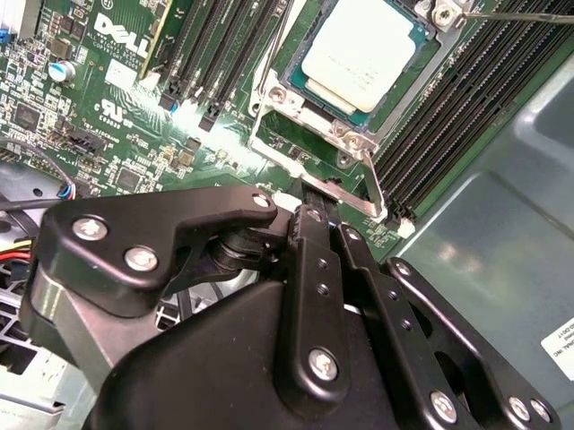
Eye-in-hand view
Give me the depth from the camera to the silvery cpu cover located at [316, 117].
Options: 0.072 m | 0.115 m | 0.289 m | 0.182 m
0.182 m
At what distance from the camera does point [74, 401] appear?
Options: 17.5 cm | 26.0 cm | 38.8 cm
17.5 cm
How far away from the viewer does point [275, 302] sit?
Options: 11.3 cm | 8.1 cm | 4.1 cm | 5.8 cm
8.1 cm
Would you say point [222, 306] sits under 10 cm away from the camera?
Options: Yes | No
Yes
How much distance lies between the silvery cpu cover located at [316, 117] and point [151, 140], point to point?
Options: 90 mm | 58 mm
90 mm
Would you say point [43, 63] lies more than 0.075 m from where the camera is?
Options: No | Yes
Yes
